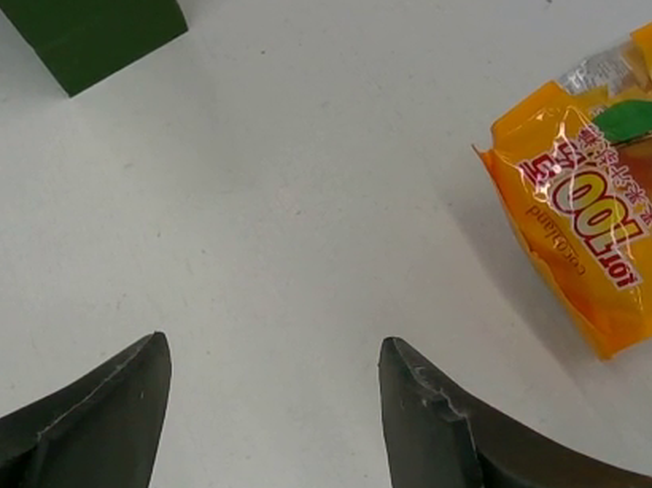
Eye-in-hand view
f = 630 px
| the spot at (174,388) observed depth | 382 mm |
| distance to the spot at (31,318) minus distance to the pouch at (641,218) | 118 mm |
| the spot at (419,72) z-depth | 461 mm |
| the spot at (267,468) depth value | 353 mm |
| depth at the spot at (272,34) | 499 mm |
